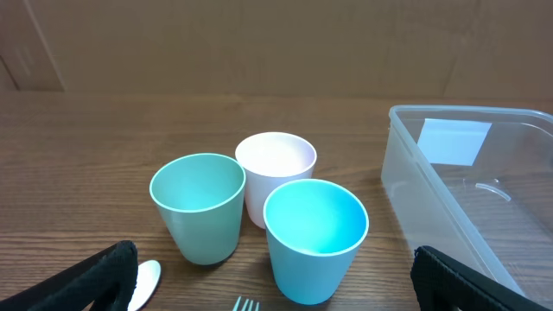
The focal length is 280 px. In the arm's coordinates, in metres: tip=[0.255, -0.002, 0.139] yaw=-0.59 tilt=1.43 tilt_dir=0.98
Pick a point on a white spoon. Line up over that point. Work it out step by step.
White spoon: at (150, 267)
Going straight down, the gripper lands: below the image
Offset right in the image: about -0.109 m
Offset up in the image: about 0.092 m
Image right, in the arm's axes = (cos(yaw), sin(yaw)) = (cos(-0.59), sin(-0.59)) = (0.831, -0.556)
Image up, in the arm's axes = (-sin(yaw), cos(yaw)) = (0.556, 0.831)
Move = offset right * image right + offset up * image up = -0.109 * (0.831, -0.556) + 0.092 * (0.556, 0.831) = (-0.039, 0.137) m
Goal = tip + move = (0.255, -0.002) + (-0.039, 0.137) = (0.216, 0.135) m
Distance to move = sqrt((-0.039)^2 + 0.137^2) = 0.142 m
Lined up to begin with (within 0.02 m)? 0.142 >= 0.02, so no
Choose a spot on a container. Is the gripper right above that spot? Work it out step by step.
Container: at (467, 168)
Going straight down, the gripper lands: below the image
Offset right in the image: about 0.256 m
Offset up in the image: about 0.235 m
Image right, in the arm's axes = (cos(yaw), sin(yaw)) = (cos(-0.59), sin(-0.59)) = (0.831, -0.556)
Image up, in the arm's axes = (-sin(yaw), cos(yaw)) = (0.556, 0.831)
Move = offset right * image right + offset up * image up = 0.256 * (0.831, -0.556) + 0.235 * (0.556, 0.831) = (0.343, 0.053) m
Goal = tip + move = (0.255, -0.002) + (0.343, 0.053) = (0.598, 0.051) m
Distance to move = sqrt(0.343^2 + 0.053^2) = 0.347 m
Lined up (within 0.02 m)? 0.347 >= 0.02, so no
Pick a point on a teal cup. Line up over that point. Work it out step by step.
Teal cup: at (196, 185)
Going straight down, the gripper lands: below the image
Offset right in the image: about -0.075 m
Offset up in the image: about 0.154 m
Image right, in the arm's axes = (cos(yaw), sin(yaw)) = (cos(-0.59), sin(-0.59)) = (0.831, -0.556)
Image up, in the arm's axes = (-sin(yaw), cos(yaw)) = (0.556, 0.831)
Move = offset right * image right + offset up * image up = -0.075 * (0.831, -0.556) + 0.154 * (0.556, 0.831) = (0.023, 0.170) m
Goal = tip + move = (0.255, -0.002) + (0.023, 0.170) = (0.278, 0.168) m
Distance to move = sqrt(0.023^2 + 0.170^2) = 0.172 m
Lined up to begin with (within 0.02 m)? 0.172 >= 0.02, so no
